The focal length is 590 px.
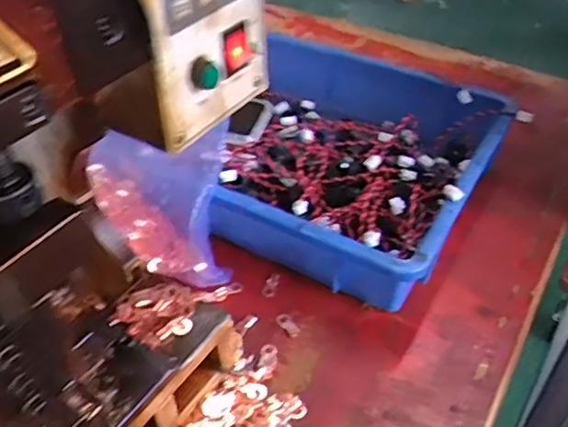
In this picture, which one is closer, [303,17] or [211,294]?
[211,294]

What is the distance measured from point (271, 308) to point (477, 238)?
0.21 metres

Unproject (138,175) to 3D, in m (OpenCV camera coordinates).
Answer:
(-0.137, -0.036, 0.554)

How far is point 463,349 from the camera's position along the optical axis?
0.47 metres

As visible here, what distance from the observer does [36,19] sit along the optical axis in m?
0.23

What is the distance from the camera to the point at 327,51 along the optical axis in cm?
67.8

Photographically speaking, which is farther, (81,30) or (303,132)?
(303,132)

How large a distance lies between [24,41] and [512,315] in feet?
1.39

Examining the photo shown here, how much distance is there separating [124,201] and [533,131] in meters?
0.46

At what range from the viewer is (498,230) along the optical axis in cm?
56.5

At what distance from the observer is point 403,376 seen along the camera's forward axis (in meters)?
0.46

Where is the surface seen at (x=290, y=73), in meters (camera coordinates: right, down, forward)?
(0.009, -0.174, 0.730)

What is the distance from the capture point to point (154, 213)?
55.7cm

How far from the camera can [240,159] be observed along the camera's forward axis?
61.4 cm

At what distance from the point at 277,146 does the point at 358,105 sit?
14.4 centimetres

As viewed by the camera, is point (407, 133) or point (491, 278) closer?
point (491, 278)

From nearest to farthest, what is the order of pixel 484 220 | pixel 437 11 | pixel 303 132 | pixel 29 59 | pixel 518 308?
pixel 29 59
pixel 518 308
pixel 484 220
pixel 303 132
pixel 437 11

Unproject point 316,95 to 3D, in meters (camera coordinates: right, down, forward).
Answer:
(0.041, -0.149, 0.739)

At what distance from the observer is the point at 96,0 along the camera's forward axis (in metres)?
0.26

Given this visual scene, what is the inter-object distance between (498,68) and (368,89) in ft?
0.66

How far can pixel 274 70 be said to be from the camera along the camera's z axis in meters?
0.74

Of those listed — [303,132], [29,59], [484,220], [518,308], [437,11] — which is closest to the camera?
[29,59]

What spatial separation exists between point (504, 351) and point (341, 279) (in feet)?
0.46
